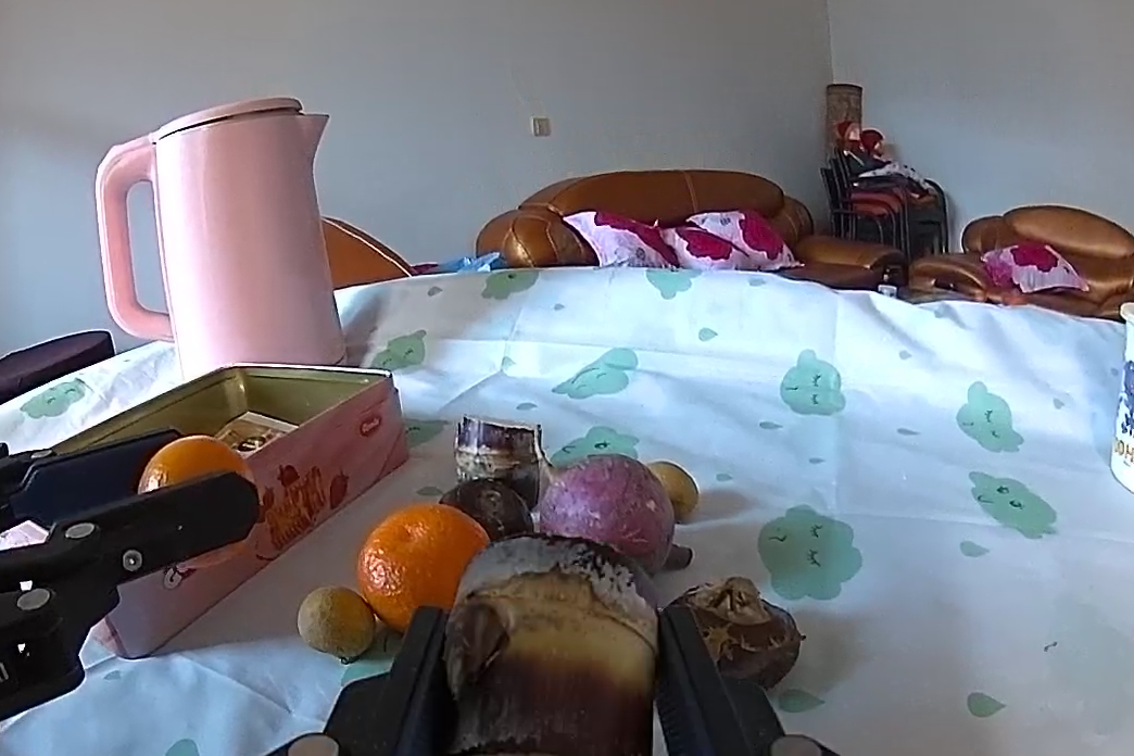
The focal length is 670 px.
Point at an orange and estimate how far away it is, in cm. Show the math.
Location: (416, 555)
Edge pixels: (381, 618), (447, 506)
Span in pixels = sqrt((447 - 381)^2 + (618 - 506)^2) = 130 px
Actual span ≈ 4.4 cm
Depth = focal length * actual span / span in pixels = 670 * 4.4 / 130 = 22.7 cm
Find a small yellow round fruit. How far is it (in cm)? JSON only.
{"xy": [337, 618], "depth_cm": 20.8}
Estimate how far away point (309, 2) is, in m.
2.086
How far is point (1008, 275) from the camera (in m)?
2.628
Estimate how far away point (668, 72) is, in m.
3.145
